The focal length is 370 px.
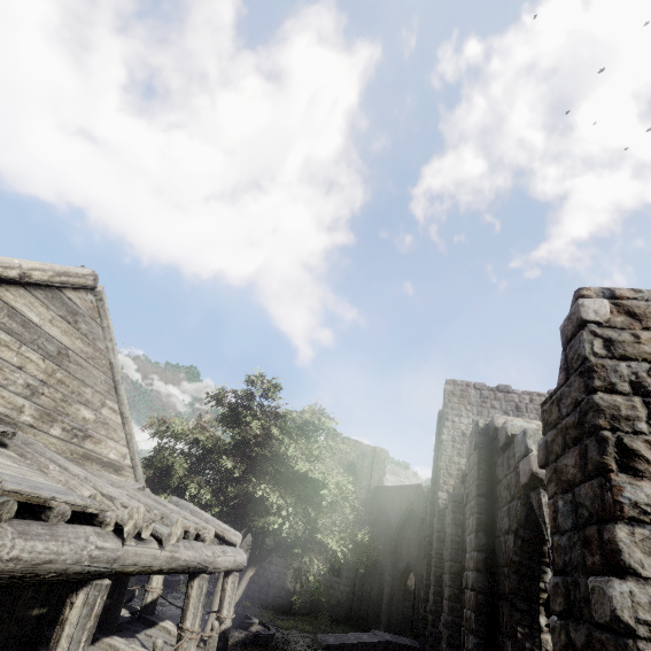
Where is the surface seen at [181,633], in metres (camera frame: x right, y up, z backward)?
(-2.95, -6.33, -7.21)

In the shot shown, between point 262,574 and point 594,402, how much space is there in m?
30.1

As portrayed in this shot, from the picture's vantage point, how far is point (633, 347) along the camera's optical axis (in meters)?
3.29

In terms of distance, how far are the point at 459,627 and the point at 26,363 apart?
12.1 m

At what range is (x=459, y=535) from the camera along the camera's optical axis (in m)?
11.0

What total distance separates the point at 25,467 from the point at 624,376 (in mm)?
6560

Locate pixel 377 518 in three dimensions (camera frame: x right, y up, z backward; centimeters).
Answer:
(422, -1603, -2990)

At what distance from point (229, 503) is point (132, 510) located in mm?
11540

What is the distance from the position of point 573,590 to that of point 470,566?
16.9 feet

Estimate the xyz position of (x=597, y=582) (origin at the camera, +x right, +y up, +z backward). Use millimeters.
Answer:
(1903, -1812, -2568)

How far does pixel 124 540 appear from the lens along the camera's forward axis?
506 centimetres

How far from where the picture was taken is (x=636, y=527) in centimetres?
256

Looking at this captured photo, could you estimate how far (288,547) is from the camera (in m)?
16.9

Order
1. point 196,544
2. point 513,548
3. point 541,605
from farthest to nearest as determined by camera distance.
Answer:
point 196,544
point 513,548
point 541,605

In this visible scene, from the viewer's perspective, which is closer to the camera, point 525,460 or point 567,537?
point 567,537

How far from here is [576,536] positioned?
10.2ft

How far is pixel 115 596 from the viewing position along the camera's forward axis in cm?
798

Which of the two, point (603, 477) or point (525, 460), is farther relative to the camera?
point (525, 460)

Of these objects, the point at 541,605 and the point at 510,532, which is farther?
the point at 510,532

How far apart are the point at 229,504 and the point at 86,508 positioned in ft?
39.4

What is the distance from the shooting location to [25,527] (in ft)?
11.5

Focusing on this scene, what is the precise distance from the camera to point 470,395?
18.7 m

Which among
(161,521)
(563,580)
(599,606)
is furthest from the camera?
(161,521)
